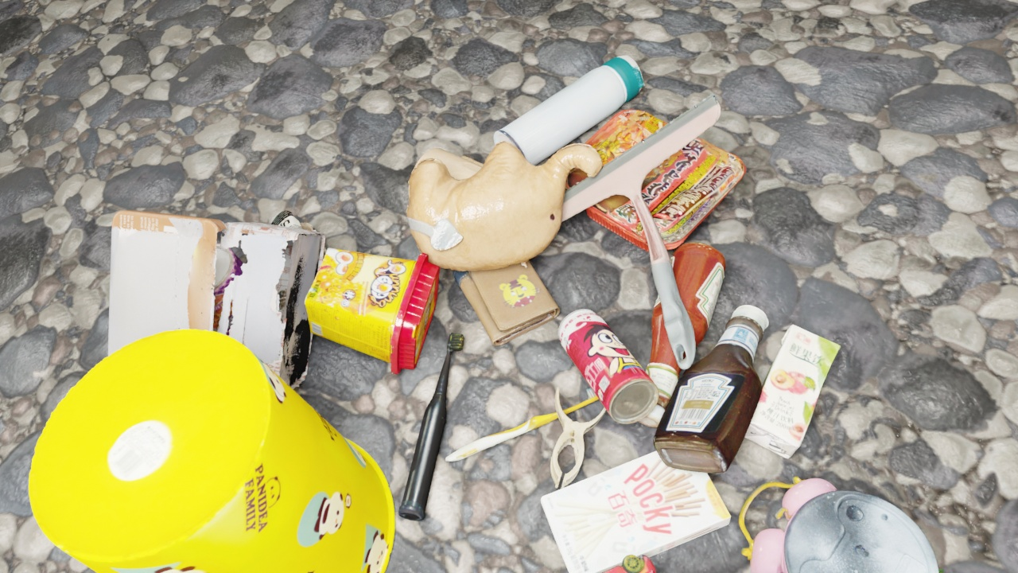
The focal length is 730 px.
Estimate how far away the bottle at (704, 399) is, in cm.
71.4
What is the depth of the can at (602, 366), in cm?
74.7
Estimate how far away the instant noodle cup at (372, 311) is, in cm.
80.3
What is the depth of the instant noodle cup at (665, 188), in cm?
88.1
